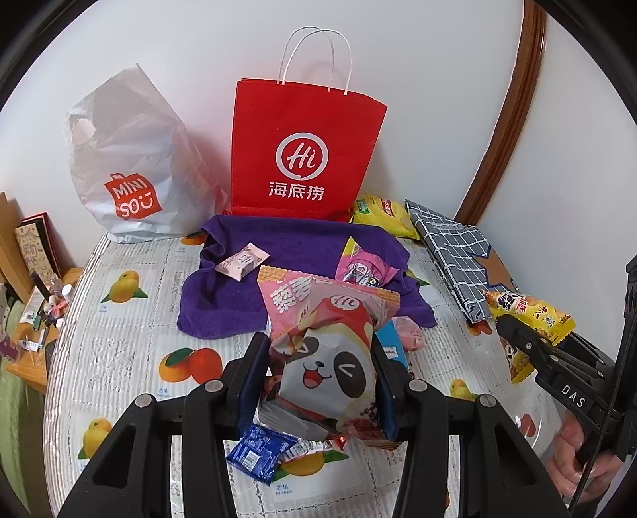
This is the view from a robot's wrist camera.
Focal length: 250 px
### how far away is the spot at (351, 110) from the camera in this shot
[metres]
0.301 metres.

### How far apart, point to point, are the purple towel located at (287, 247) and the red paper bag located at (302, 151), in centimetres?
Best guess: 16.7 centimetres.

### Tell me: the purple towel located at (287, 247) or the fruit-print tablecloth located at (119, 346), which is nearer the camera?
Pretty sure it's the fruit-print tablecloth.

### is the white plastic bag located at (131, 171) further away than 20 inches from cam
Nope

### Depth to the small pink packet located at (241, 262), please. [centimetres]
I'd estimate 35.5 centimetres.

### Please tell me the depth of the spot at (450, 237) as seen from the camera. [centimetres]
Looks like 56.4 centimetres.

